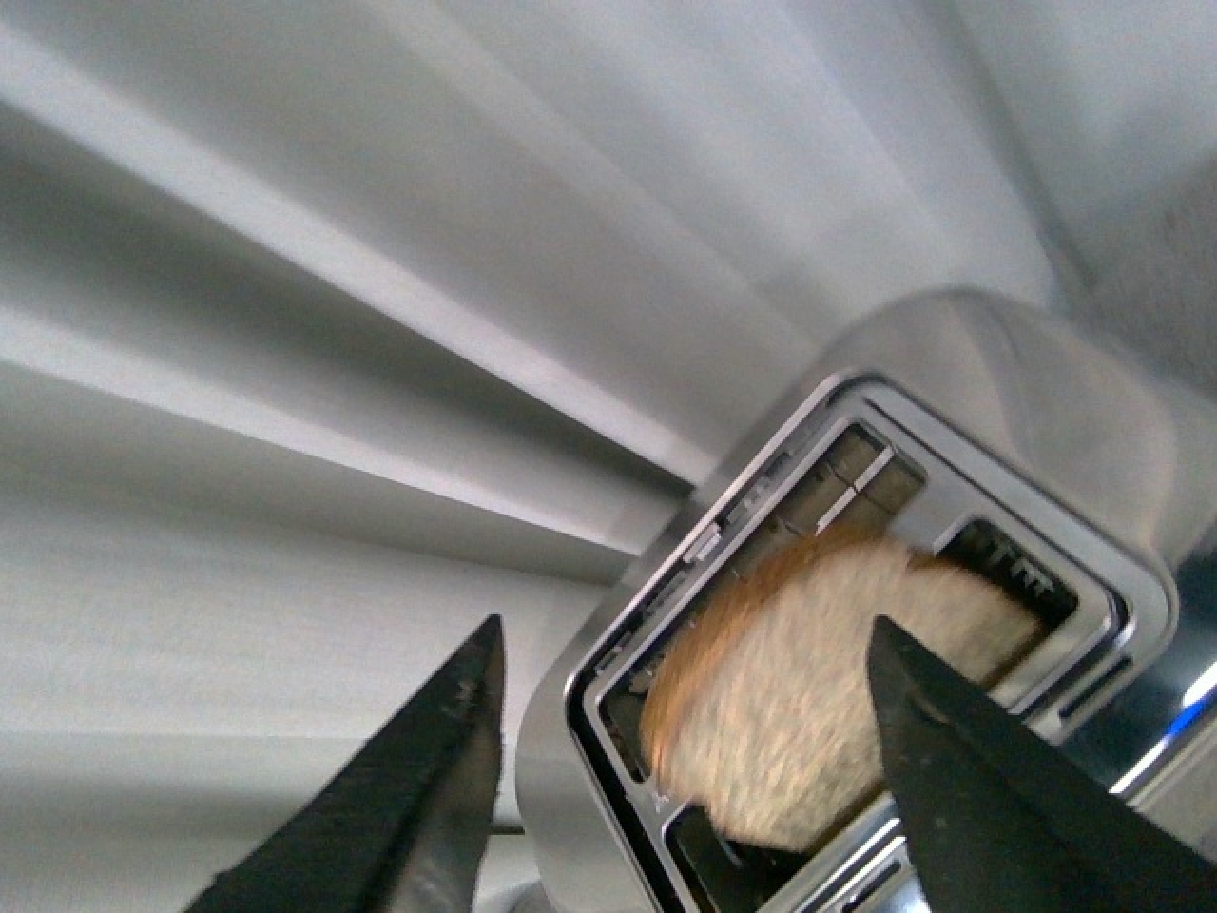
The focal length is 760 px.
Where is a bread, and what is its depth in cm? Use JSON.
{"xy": [757, 733], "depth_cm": 20.9}
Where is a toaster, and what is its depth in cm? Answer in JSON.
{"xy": [965, 427], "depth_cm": 21.8}
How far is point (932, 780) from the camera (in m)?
0.083
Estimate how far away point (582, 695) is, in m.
0.281
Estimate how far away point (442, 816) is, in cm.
7.3
